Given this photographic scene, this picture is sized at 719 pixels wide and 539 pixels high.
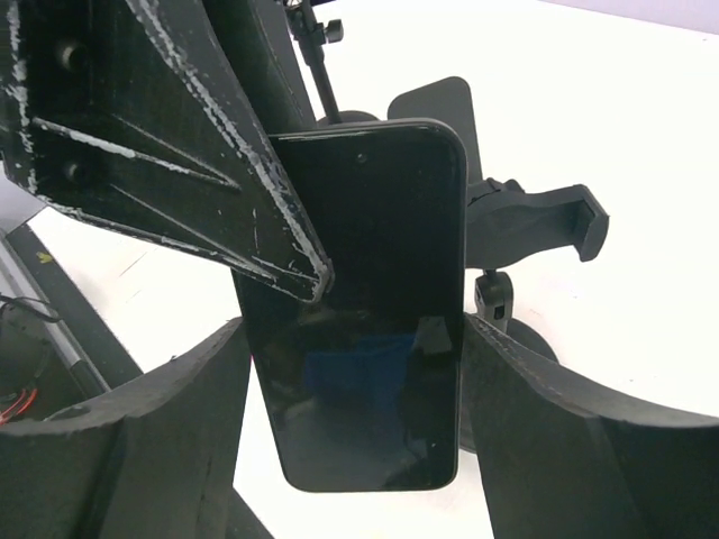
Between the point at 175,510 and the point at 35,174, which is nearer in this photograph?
the point at 175,510

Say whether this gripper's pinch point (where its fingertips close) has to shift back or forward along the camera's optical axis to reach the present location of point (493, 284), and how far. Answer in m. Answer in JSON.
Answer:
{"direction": "forward", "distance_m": 0.074}

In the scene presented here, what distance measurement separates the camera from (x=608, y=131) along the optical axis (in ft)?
1.511

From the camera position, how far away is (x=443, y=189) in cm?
12.1

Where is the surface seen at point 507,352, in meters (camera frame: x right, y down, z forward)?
(0.037, 0.019, 0.109)

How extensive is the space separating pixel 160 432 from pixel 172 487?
0.044 ft

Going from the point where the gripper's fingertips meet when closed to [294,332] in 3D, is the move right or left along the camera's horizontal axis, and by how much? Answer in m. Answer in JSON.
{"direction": "left", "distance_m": 0.020}

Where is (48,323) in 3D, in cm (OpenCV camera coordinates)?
(-34.3, 5.3, 47.8)

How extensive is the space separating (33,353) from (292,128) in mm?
446

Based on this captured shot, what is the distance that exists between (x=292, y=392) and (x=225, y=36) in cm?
11.1

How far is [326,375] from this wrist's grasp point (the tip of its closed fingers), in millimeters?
20

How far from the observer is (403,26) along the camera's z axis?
2.147 feet

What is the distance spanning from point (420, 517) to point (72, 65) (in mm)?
321

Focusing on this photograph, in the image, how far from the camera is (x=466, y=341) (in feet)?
0.462

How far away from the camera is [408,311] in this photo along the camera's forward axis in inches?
5.50

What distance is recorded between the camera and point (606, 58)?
0.522 metres

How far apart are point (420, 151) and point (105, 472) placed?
0.321 feet

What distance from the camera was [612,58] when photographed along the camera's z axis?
1.704ft

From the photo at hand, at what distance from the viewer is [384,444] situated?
16.4cm

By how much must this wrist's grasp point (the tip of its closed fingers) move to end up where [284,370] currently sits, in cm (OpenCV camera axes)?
(-2.5, 1.5, 0.1)

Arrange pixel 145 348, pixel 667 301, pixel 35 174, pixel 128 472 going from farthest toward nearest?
pixel 145 348
pixel 667 301
pixel 35 174
pixel 128 472

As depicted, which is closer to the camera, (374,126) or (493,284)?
(374,126)

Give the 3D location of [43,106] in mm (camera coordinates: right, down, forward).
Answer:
(-73, -39, 100)

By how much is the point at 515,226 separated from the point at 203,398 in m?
0.135

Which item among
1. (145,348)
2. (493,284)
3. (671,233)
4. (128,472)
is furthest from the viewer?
(145,348)

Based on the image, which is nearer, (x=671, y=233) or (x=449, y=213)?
(x=449, y=213)

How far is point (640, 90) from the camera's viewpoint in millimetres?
483
